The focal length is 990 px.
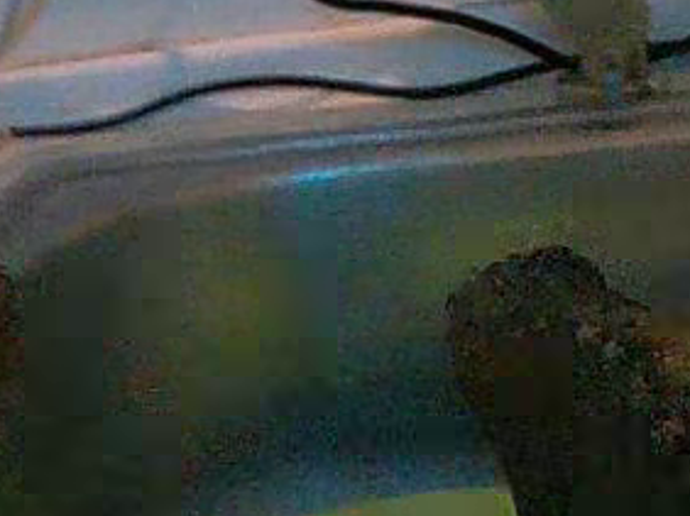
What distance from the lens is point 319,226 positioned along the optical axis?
16.38 inches

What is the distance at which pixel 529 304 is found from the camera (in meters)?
0.097

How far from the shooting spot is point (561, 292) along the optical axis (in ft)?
0.305

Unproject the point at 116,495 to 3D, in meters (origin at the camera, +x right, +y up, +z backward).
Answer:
(-0.090, -0.093, -0.375)

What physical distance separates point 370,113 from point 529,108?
0.073 metres

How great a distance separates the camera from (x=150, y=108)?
49.8 centimetres

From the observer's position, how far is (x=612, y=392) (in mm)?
80

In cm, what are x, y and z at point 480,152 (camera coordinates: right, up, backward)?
(5.3, 4.3, -40.9)

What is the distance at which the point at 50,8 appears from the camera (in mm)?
489

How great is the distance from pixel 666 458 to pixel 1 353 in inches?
2.42

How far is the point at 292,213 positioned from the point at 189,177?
0.048 meters

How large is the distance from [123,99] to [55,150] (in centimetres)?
4.8

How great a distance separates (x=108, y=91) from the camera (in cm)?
49.9

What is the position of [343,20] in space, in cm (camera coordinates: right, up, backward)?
(-0.2, 11.7, -48.4)

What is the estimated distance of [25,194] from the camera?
0.420 meters

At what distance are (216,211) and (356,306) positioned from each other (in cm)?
7.2

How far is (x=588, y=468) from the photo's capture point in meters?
0.084

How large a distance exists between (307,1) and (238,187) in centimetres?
12.3
